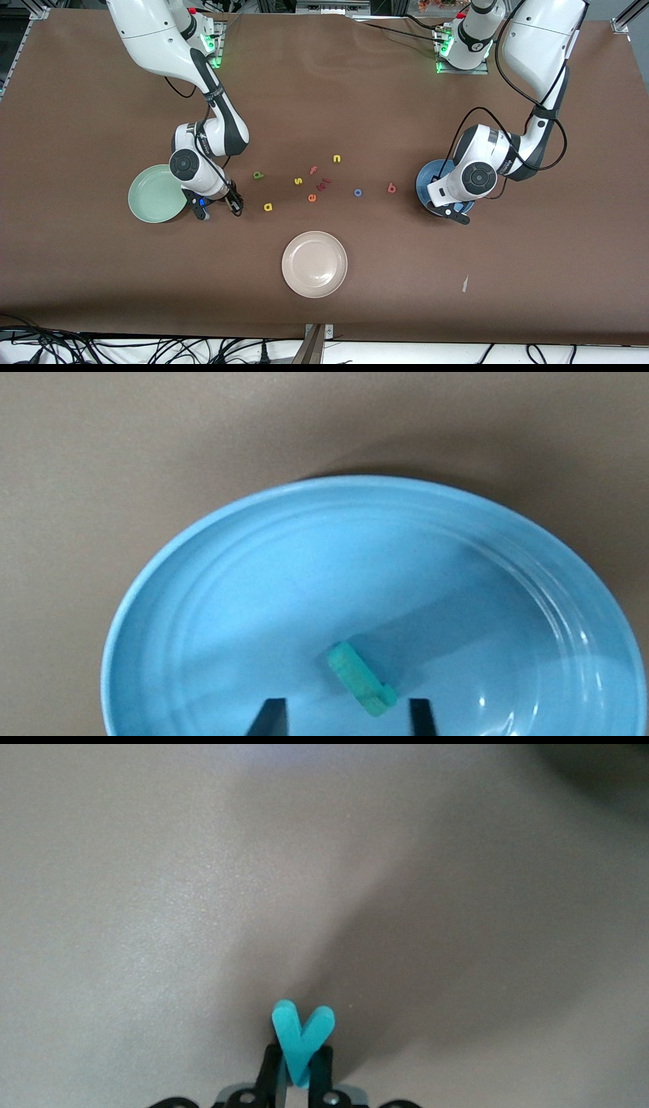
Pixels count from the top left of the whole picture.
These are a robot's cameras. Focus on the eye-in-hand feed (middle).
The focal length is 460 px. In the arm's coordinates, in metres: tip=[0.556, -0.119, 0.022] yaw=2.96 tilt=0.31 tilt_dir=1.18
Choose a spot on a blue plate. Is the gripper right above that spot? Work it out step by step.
Blue plate: pixel (229, 592)
Where the gripper would land: (351, 695)
Offset right in the image ≈ -0.046 m
Offset up in the image ≈ 0.039 m
Image right, in the arm's axes = (cos(yaw), sin(yaw)) = (cos(2.96), sin(2.96)) = (-0.984, 0.181)
Image up, in the arm's axes = (-sin(yaw), cos(yaw)) = (-0.181, -0.984)
Move = offset right · image right + offset up · image up = -0.046 · (-0.984, 0.181) + 0.039 · (-0.181, -0.984) = (0.038, -0.047) m
New position = tip + move = (0.556, -0.119) + (0.038, -0.047) = (0.594, -0.166) m
Distance to move = √(0.038² + (-0.047)²) = 0.060 m
Lined up (within 0.02 m)? 0.060 ≥ 0.02, so no
